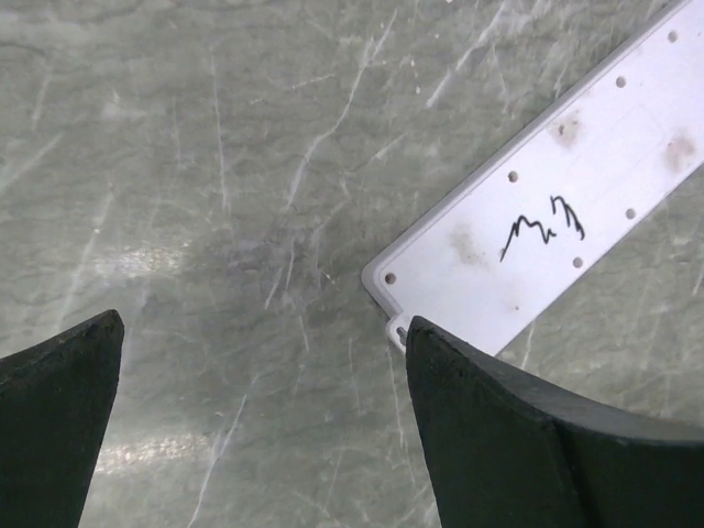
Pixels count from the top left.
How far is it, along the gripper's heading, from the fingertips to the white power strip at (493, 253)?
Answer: 3.3 in
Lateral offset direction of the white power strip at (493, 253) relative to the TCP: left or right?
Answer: right
